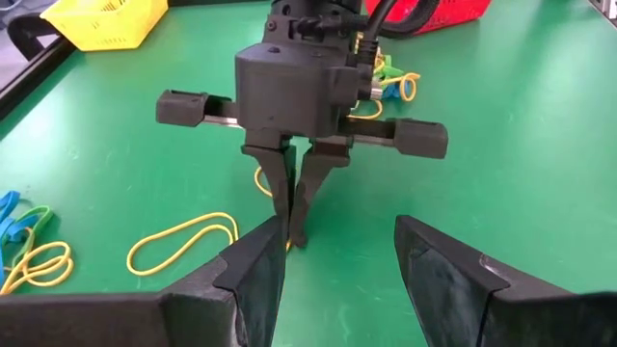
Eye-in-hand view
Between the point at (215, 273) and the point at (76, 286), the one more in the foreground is the point at (215, 273).
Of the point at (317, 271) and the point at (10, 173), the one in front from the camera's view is the point at (317, 271).
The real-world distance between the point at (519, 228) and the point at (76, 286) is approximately 32.2 centimetres.
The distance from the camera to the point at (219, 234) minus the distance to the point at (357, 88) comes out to 10.4 centimetres.
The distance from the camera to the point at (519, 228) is 22.0 centimetres.
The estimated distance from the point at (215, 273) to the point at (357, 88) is 10.0 centimetres.
